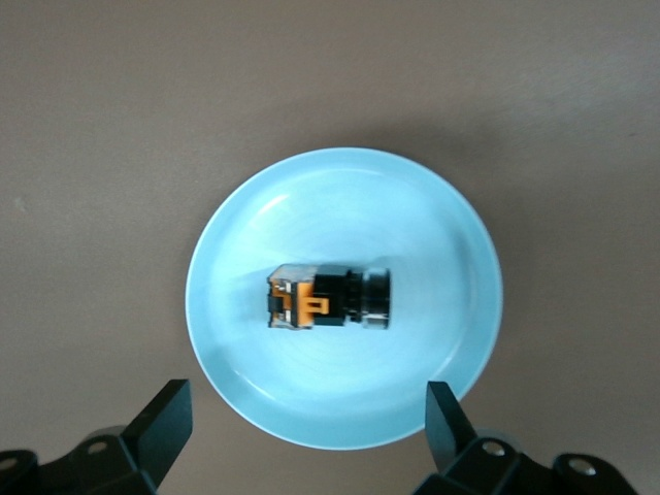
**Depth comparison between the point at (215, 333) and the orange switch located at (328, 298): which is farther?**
point at (215, 333)

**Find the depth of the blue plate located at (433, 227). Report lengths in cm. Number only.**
23.7

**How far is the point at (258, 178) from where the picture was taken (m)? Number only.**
0.221

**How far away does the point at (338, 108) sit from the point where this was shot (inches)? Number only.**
9.1

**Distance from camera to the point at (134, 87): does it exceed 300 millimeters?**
no

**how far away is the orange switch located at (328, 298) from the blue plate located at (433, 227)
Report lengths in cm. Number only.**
7.7

